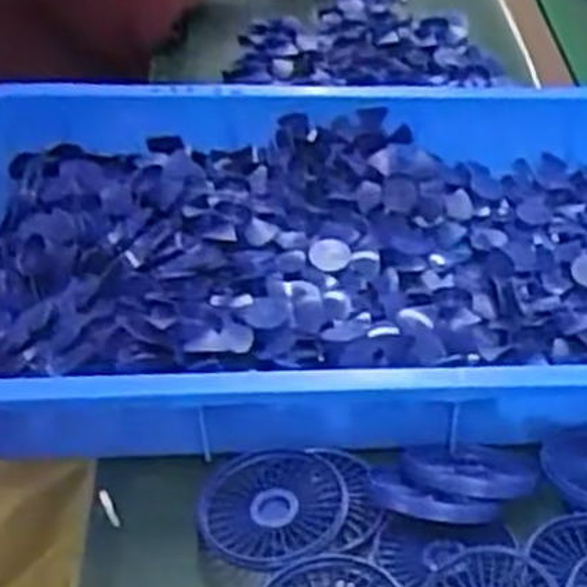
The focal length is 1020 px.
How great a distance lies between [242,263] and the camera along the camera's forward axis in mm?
754

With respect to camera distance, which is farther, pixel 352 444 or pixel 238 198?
pixel 238 198

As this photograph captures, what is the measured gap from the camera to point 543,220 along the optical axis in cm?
84.5

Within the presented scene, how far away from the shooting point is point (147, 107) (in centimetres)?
87.0

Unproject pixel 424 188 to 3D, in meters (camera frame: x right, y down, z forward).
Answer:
(0.108, -0.086, 0.843)

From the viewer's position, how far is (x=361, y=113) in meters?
0.864

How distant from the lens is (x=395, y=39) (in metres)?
1.045

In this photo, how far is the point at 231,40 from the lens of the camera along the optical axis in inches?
44.08

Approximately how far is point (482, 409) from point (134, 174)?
358mm

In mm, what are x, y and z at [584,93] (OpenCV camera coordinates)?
(250, -172, 876)

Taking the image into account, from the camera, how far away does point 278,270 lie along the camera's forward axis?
2.481 feet

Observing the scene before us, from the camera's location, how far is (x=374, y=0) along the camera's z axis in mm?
1097

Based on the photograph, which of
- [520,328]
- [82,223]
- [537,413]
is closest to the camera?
[537,413]

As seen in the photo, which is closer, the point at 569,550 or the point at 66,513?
the point at 569,550

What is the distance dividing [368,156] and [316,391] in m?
0.303

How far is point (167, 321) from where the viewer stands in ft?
2.295

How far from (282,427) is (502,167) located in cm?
35.1

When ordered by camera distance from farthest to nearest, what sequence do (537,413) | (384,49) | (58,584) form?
(58,584), (384,49), (537,413)

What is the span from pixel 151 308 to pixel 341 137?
0.249 m

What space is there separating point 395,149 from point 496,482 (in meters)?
0.354

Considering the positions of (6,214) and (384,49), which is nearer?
(6,214)

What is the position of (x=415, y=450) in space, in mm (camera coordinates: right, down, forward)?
(77, 100, 641)

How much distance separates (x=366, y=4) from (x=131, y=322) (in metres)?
0.539
